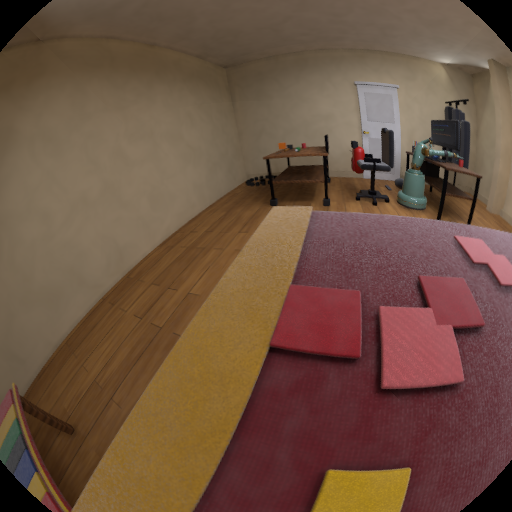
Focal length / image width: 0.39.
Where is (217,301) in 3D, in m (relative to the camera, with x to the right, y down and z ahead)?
(-0.067, 0.079, 0.332)

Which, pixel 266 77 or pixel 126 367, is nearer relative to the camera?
pixel 126 367

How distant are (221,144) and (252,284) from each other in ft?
12.788

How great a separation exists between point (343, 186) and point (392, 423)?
366.2 centimetres

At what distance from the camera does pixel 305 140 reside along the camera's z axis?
142.86 inches

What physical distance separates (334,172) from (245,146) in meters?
2.123

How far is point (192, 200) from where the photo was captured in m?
2.907

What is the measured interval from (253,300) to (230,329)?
0.214 feet

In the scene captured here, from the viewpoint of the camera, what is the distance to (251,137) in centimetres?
396.7

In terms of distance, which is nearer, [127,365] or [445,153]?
[127,365]

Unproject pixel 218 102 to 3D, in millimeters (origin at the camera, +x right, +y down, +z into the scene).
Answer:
(-761, -3117, 3109)

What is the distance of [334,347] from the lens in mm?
222

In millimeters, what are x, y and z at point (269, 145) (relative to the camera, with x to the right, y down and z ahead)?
(304, -2487, 3958)

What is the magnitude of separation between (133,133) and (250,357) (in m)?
2.588

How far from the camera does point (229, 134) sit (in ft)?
12.036

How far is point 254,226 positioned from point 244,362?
2.114 m

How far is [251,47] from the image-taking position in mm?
2171

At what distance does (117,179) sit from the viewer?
166.0cm

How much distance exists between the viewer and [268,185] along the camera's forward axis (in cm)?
384.0

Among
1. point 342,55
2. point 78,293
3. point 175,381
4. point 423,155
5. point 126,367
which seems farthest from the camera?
point 342,55

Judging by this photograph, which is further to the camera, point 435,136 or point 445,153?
point 435,136

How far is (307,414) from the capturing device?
6.57 inches

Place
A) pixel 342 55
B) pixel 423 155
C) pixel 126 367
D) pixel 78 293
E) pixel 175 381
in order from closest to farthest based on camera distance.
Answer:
1. pixel 175 381
2. pixel 126 367
3. pixel 78 293
4. pixel 423 155
5. pixel 342 55
